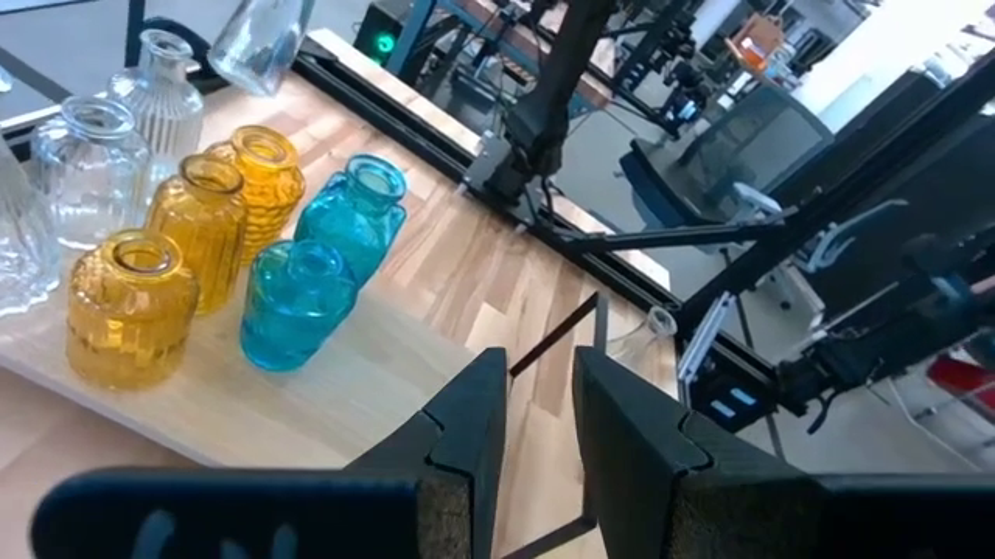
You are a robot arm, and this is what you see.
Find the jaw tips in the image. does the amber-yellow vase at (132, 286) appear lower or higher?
The amber-yellow vase at (132, 286) is higher in the image.

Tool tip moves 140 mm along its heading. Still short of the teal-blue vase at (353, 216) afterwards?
Yep

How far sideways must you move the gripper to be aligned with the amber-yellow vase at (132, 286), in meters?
From here, 0.200 m to the left.

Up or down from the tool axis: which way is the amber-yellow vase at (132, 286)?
Go down.

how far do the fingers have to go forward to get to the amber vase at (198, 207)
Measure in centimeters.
20.3 cm.

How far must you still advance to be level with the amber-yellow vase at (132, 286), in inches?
Something like 5.7 in.

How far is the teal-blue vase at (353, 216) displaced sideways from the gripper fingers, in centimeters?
11.7 cm to the left or so.

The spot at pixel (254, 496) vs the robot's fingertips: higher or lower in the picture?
The spot at pixel (254, 496) is lower in the picture.

